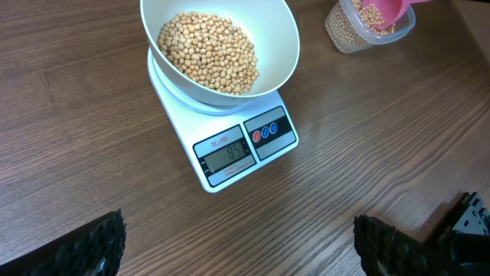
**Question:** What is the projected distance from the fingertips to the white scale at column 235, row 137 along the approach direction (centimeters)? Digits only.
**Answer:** 21

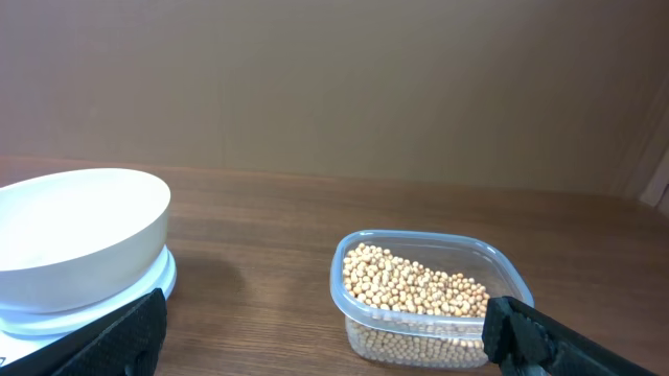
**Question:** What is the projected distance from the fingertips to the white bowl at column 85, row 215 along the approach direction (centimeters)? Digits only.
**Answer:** 24

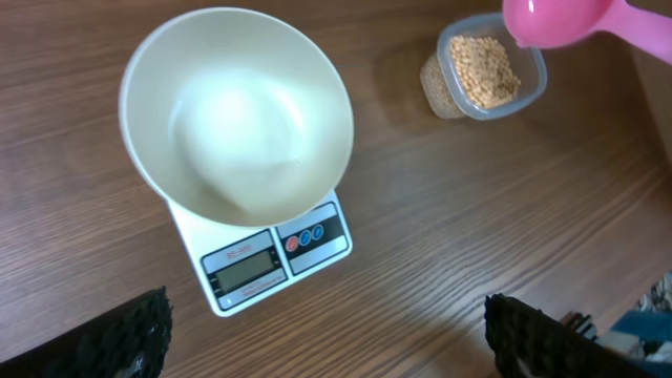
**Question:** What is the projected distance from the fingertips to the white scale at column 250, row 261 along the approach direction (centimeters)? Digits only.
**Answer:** 19

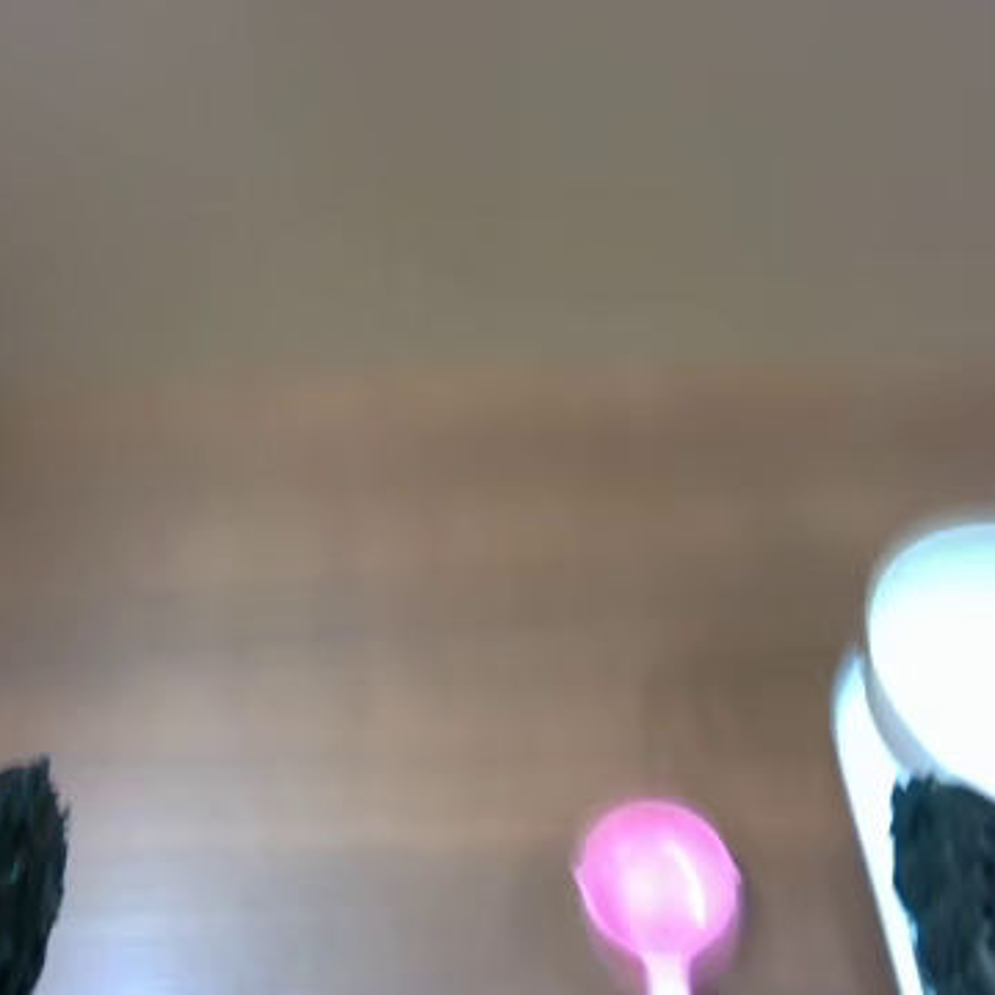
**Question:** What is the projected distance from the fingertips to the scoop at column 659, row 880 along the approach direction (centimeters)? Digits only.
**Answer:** 25

